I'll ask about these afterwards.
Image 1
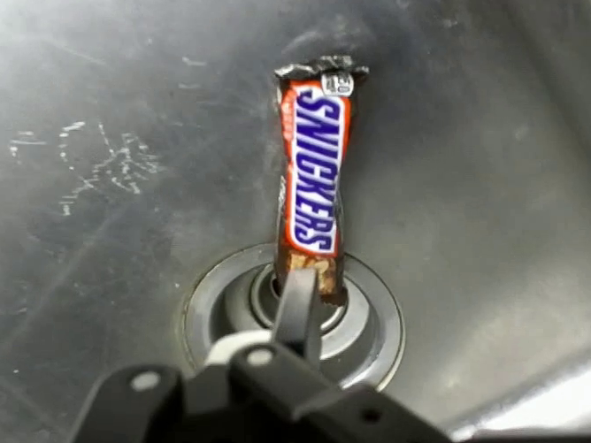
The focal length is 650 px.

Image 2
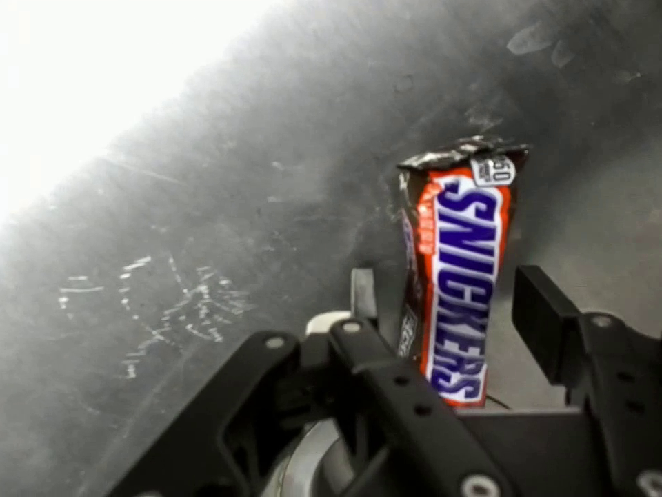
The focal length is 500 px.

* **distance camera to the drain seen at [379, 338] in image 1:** 34 cm
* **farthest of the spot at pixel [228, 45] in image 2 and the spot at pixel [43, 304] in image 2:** the spot at pixel [43, 304] in image 2
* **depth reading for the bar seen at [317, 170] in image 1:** 26 cm
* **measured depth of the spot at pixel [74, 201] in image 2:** 16 cm
